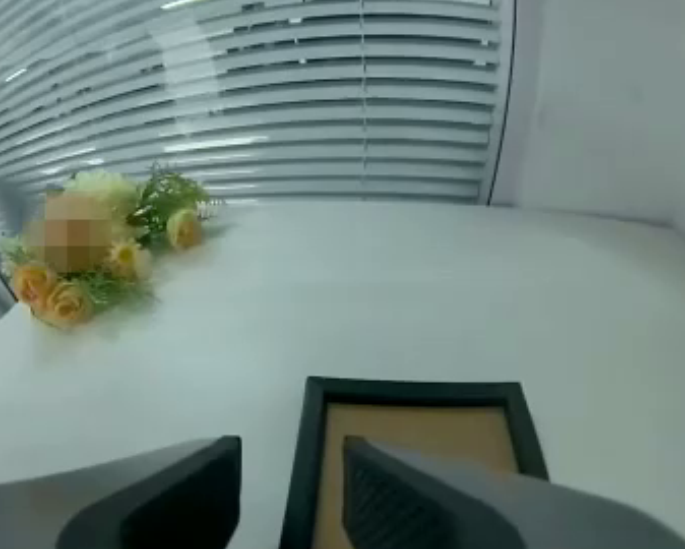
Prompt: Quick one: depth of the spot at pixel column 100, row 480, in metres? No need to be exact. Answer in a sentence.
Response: It's roughly 0.05 m from the lens.

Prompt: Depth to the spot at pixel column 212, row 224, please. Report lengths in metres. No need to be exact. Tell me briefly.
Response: 0.33 m from the camera.

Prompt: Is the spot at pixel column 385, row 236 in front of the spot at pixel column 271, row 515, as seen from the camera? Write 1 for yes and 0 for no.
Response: 0

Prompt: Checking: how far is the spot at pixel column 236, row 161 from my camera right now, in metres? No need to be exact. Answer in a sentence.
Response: Its depth is about 0.38 m.

